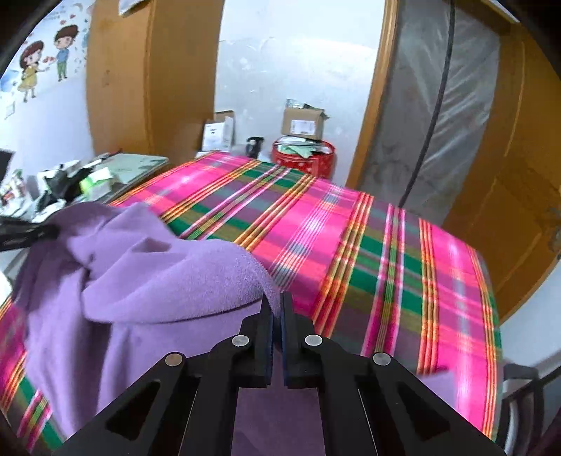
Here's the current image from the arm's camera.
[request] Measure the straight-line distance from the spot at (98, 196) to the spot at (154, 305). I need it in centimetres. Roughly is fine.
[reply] It comes to 68 centimetres.
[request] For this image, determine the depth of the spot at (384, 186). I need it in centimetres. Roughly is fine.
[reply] 141 centimetres from the camera.
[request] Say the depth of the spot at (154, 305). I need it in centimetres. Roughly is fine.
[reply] It's 15 centimetres away.
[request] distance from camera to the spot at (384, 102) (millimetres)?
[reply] Its depth is about 1039 millimetres.
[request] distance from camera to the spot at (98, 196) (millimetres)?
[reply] The spot at (98, 196) sits about 536 millimetres away.
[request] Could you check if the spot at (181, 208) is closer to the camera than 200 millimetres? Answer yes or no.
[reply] No
